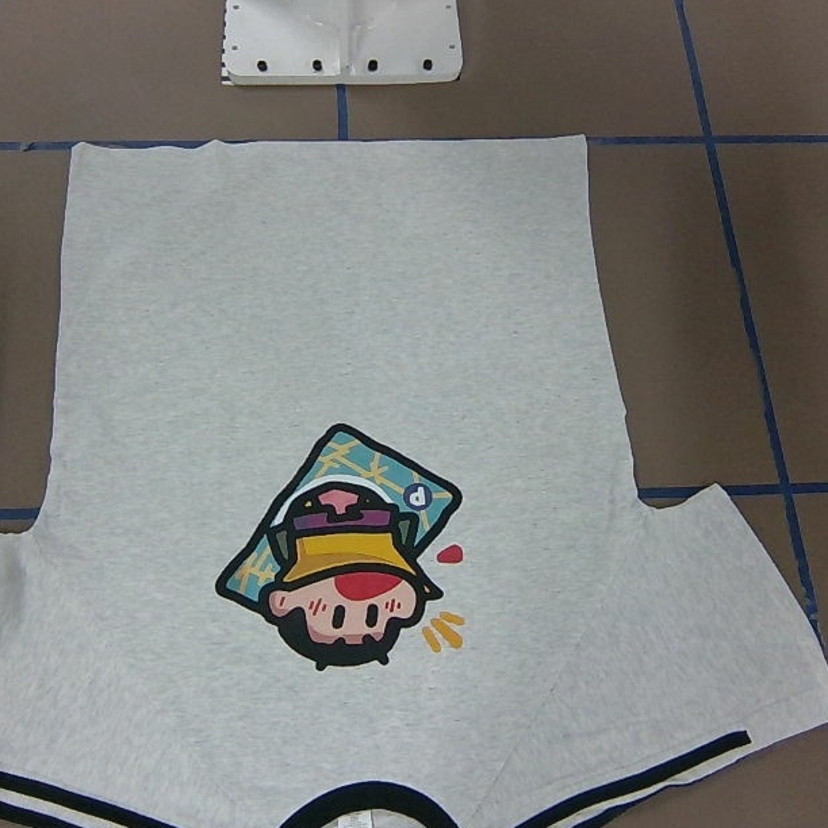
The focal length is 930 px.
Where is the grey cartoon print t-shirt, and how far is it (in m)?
(341, 539), 0.814 m
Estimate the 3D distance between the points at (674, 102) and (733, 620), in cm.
57.4
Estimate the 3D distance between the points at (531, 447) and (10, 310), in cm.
51.3
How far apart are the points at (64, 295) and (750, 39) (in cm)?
81.4
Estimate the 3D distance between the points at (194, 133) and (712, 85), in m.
0.58
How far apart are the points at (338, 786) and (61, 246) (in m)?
0.57
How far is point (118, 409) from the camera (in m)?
0.86
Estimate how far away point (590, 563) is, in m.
0.82
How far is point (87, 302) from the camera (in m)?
0.89
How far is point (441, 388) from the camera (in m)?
0.88
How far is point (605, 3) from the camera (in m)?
1.10
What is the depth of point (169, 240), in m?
0.93
